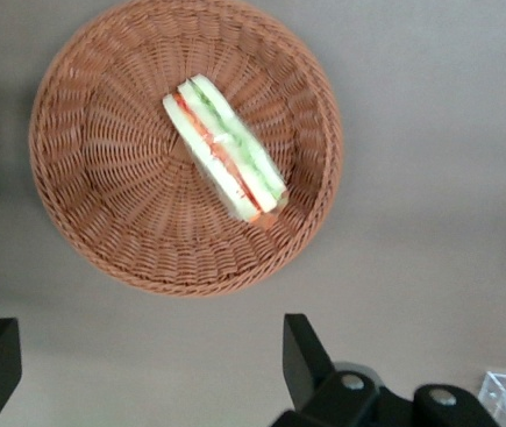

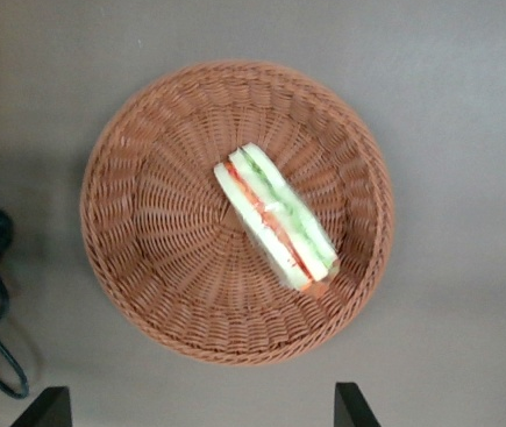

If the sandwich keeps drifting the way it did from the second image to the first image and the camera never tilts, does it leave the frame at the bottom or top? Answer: top
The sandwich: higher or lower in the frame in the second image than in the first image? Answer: lower
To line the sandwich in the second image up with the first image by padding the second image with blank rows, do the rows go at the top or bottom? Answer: bottom
